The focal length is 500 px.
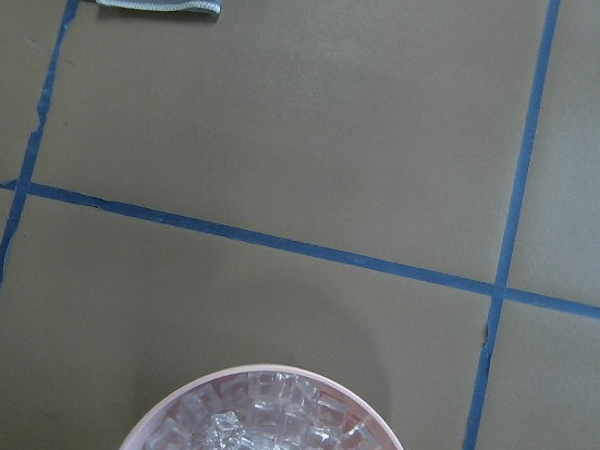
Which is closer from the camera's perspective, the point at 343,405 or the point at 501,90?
the point at 343,405

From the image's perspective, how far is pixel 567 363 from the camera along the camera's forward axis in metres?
0.432

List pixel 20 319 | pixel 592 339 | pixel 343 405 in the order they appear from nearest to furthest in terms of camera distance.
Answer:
pixel 343 405 < pixel 20 319 < pixel 592 339

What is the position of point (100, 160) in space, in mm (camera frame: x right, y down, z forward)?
(-164, -53, 410)

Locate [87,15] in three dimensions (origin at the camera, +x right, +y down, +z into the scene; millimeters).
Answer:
(-177, -175, 413)

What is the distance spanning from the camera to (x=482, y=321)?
1.406 ft

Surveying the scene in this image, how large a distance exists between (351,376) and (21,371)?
265 millimetres

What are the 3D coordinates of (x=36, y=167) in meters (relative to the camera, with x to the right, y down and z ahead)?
(-0.215, -0.047, 0.406)

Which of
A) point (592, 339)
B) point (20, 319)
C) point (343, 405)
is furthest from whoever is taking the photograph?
point (592, 339)

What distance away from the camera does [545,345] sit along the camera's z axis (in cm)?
43.2

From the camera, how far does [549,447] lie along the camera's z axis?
1.407 ft

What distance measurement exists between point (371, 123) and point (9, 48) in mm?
308

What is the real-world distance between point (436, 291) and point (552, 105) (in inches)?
7.59

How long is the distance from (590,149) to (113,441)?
1.537ft

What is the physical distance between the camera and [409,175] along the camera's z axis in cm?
42.8

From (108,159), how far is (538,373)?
0.401 metres

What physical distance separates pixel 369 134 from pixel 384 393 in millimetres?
217

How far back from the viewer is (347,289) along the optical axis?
1.382 feet

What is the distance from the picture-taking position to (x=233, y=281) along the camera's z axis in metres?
0.415

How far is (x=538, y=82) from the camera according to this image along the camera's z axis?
1.440ft

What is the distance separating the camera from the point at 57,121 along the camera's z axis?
40.9 cm

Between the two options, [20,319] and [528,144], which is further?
[528,144]
